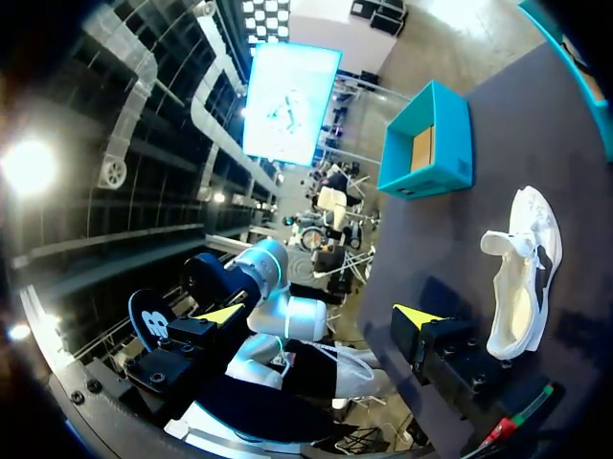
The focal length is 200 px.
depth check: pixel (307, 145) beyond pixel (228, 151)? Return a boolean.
False
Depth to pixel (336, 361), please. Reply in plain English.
About 93 centimeters from the camera.
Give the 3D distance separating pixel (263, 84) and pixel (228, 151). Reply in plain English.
They're about 464 centimeters apart.
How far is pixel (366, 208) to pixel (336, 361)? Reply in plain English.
Straight line: 313 centimeters.
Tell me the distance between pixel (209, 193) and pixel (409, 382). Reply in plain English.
Around 592 centimeters, point to point.
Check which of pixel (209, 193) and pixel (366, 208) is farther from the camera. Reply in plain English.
Pixel (209, 193).
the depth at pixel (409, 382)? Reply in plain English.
About 44 centimeters from the camera.
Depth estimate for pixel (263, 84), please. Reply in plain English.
It's 118 centimeters away.
